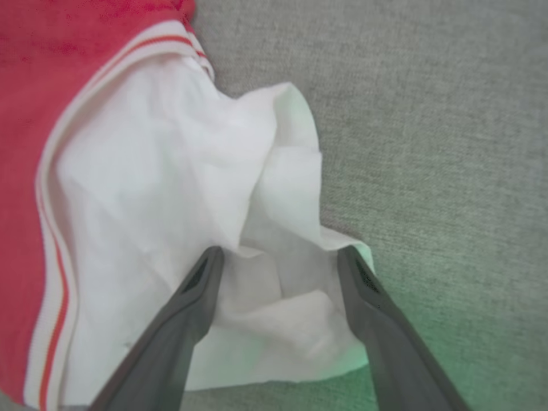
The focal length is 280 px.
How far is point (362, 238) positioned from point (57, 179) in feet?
0.388

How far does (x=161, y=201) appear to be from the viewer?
0.338ft

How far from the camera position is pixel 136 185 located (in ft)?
0.337

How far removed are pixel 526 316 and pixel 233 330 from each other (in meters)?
0.099

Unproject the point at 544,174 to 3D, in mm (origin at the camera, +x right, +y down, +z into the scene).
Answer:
(95, -11, 96)

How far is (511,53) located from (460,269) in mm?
84

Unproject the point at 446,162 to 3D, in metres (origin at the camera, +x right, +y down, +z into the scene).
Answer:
(0.062, -0.015, 0.101)

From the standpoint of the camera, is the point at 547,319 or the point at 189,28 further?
the point at 189,28

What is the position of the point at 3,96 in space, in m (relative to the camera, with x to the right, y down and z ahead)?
(-0.118, -0.047, 0.117)

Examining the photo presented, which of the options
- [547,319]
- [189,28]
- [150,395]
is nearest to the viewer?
[150,395]

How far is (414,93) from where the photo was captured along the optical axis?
105mm

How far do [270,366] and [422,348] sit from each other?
0.055 m

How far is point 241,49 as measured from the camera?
116mm

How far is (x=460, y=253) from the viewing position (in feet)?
0.322

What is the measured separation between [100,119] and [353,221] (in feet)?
0.343

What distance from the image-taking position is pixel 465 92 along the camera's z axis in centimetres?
10.3

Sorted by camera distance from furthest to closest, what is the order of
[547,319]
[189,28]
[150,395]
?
[189,28] > [547,319] > [150,395]

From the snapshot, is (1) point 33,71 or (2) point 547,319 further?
(1) point 33,71

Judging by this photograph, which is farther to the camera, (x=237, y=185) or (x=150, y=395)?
(x=237, y=185)

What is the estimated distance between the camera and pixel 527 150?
0.322 ft

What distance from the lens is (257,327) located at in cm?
9.6

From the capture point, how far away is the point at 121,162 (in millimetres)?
104
